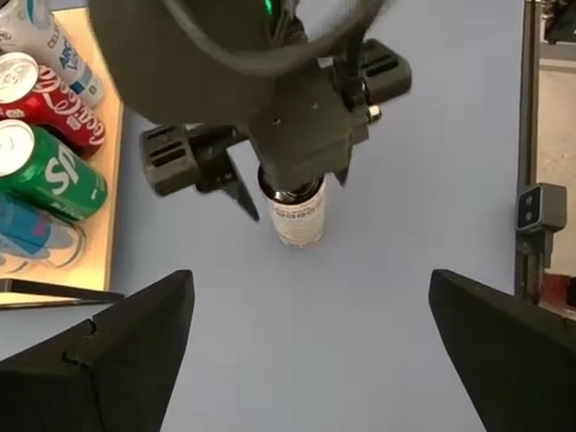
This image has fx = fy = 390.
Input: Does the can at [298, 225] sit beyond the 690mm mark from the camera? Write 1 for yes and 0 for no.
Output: 0
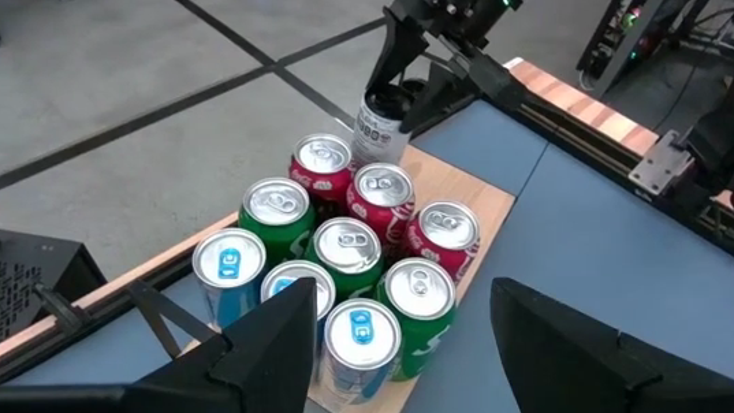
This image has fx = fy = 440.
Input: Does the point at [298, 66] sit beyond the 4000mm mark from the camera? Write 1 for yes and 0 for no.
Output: 0
